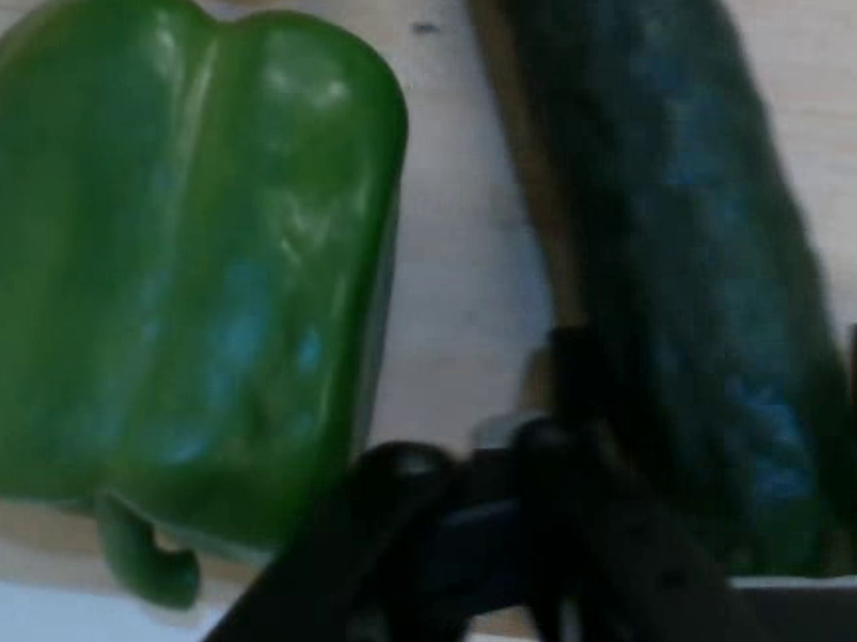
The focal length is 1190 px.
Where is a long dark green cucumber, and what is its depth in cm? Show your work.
Position in the image: (698, 271)
Edge pixels: (556, 162), (763, 106)
Apparent span = sqrt((763 - 556)^2 + (162 - 106)^2) = 214 px
Real span: about 3.2 cm
Distance = focal length * real span / apparent span = 1190 * 3.2 / 214 = 17.8 cm
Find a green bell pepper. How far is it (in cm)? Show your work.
Position in the image: (133, 287)
Edge pixels: (69, 508), (229, 26)
Apparent span = sqrt((229 - 69)^2 + (508 - 26)^2) = 508 px
Real span: about 6.8 cm
Distance = focal length * real span / apparent span = 1190 * 6.8 / 508 = 15.9 cm
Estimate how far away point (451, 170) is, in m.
0.227
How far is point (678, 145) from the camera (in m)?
0.171
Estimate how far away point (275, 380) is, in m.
0.156
